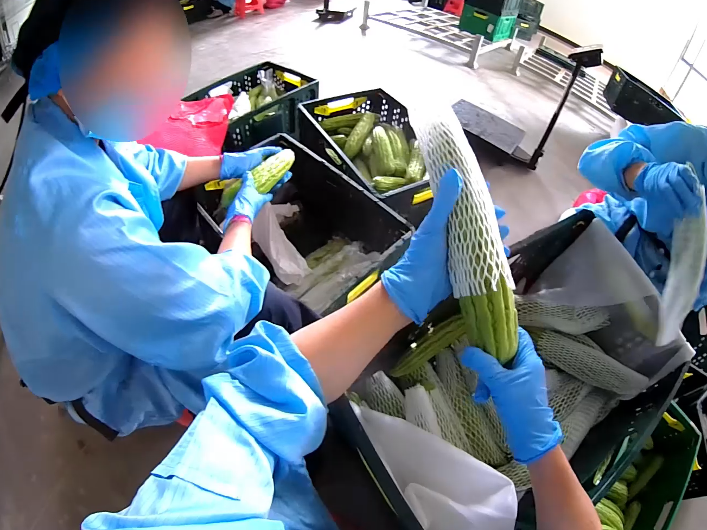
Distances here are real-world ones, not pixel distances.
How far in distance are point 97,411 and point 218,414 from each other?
1.234 ft

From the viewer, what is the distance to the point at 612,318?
557mm

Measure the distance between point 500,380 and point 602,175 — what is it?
51.0 cm

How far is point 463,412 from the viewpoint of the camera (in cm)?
56.8

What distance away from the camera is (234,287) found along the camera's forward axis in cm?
46.3

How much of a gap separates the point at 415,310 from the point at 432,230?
85mm

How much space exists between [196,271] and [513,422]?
1.355 ft

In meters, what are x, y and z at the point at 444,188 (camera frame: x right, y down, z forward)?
(0.096, -0.081, 0.338)

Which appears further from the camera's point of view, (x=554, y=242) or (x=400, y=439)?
(x=554, y=242)

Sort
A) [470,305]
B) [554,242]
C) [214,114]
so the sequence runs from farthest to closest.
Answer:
[214,114] → [554,242] → [470,305]

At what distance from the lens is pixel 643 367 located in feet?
1.515

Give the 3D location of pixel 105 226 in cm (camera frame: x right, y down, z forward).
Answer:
(-25.4, -3.7, 27.1)

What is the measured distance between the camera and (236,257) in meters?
0.501

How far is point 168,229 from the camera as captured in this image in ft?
2.331

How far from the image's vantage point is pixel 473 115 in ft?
5.206

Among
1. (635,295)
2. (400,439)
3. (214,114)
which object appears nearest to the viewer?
(400,439)

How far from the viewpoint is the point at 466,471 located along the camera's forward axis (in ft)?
1.206

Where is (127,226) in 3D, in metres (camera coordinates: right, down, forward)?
(-0.241, -0.040, 0.295)

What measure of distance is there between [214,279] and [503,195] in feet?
4.583

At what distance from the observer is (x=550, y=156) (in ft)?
5.159

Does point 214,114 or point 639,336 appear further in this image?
point 214,114

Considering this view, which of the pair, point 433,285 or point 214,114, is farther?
point 214,114

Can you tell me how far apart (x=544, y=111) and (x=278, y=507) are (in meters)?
2.602
